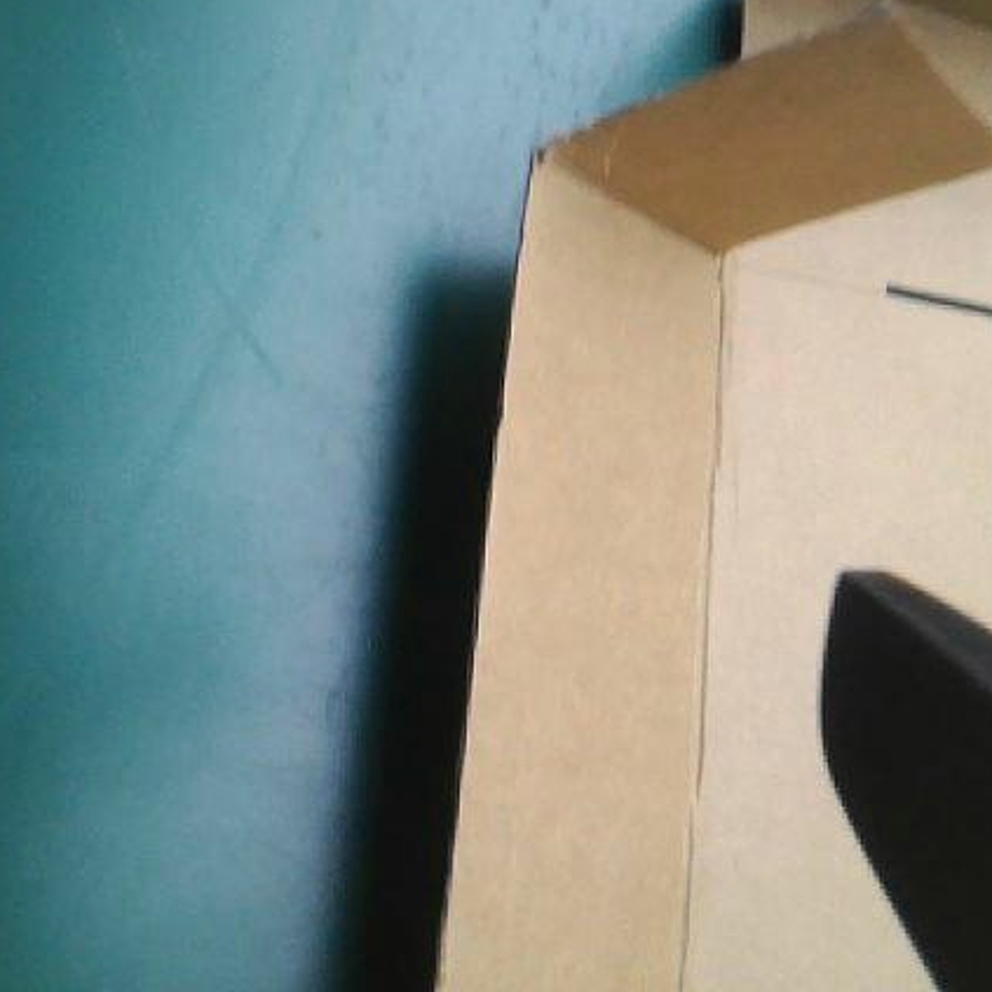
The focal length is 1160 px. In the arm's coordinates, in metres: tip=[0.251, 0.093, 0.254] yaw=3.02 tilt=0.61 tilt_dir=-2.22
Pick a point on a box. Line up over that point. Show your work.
Box: at (824, 324)
Where the gripper would land: (142, 607)
Offset right in the image ≈ 0.215 m
Offset up in the image ≈ 0.079 m
Image right, in the arm's axes = (cos(yaw), sin(yaw)) = (cos(3.02), sin(3.02)) = (-0.993, 0.121)
Image up, in the arm's axes = (-sin(yaw), cos(yaw)) = (-0.121, -0.993)
Move = offset right · image right + offset up · image up = 0.215 · (-0.993, 0.121) + 0.079 · (-0.121, -0.993) = (-0.223, -0.052) m
Target = tip + move = (0.251, 0.093) + (-0.223, -0.052) = (0.028, 0.041) m
Length of the move = √((-0.223)² + (-0.052)²) = 0.229 m
Lined up to begin with (within 0.02 m)? 0.229 ≥ 0.02, so no
